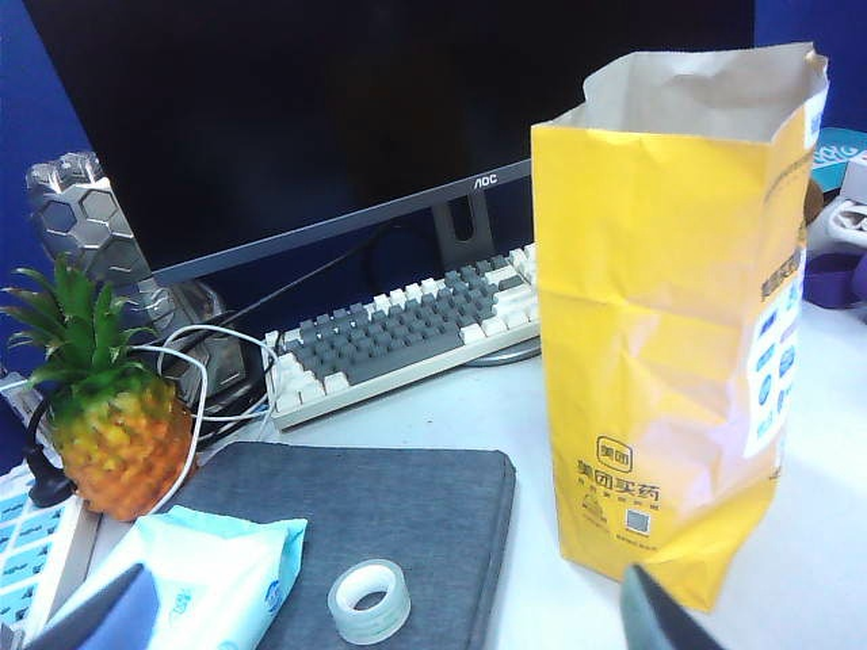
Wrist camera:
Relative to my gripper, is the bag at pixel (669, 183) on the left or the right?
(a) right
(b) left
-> a
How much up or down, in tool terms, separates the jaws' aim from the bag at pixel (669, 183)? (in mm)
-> 13 mm up.
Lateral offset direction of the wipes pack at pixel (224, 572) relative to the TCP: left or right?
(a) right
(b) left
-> b
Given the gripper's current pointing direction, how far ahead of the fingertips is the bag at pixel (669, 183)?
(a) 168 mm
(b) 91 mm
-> a
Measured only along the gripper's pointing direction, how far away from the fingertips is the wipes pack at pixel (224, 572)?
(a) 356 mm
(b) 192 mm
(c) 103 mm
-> b
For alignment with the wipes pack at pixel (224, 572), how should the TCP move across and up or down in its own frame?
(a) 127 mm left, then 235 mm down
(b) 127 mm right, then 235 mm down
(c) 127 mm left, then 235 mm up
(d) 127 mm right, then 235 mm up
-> a
